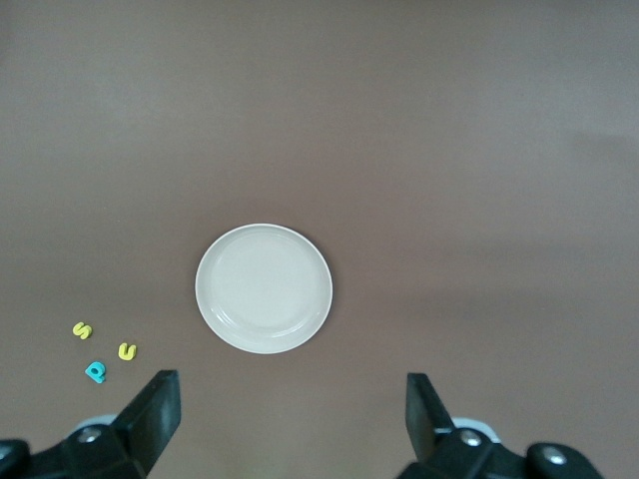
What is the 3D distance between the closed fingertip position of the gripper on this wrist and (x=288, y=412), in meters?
0.515

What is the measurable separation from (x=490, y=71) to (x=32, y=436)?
0.915 meters

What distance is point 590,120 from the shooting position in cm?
52.6

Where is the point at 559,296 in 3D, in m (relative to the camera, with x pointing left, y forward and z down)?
(-0.359, 0.578, 0.084)

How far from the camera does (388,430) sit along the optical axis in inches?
24.80

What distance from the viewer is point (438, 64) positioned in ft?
1.688

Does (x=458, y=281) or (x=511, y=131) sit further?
(x=458, y=281)

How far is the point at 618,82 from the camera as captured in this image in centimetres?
51.6

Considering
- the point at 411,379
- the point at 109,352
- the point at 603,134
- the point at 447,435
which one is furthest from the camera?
the point at 109,352

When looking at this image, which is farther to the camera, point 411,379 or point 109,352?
point 109,352

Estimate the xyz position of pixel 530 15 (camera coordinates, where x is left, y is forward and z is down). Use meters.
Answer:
(-0.273, 0.501, -0.296)

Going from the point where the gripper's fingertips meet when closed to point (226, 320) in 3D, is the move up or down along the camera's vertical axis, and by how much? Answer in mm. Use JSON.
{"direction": "down", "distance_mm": 62}

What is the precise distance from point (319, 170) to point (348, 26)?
192 mm

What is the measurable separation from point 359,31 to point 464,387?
0.549 metres

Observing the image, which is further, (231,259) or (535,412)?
(535,412)

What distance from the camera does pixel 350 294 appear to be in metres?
0.583

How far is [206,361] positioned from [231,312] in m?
0.098

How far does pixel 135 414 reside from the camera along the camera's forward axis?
11.5 centimetres

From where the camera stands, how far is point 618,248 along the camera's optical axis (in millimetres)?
563

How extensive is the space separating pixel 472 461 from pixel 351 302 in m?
0.492

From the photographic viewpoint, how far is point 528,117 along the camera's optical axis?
527 mm

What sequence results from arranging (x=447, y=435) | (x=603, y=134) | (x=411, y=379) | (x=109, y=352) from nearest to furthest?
1. (x=447, y=435)
2. (x=411, y=379)
3. (x=603, y=134)
4. (x=109, y=352)

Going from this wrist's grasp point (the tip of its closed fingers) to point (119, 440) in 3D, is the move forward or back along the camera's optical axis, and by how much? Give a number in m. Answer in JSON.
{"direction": "back", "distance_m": 0.060}

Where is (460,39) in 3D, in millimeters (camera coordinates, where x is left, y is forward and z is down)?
(-184, 508, -267)

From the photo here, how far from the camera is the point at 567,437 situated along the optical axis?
0.622m

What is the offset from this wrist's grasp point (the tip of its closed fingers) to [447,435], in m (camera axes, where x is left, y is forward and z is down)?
(-0.047, -0.054, -0.004)

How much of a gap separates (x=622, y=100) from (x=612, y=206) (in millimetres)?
145
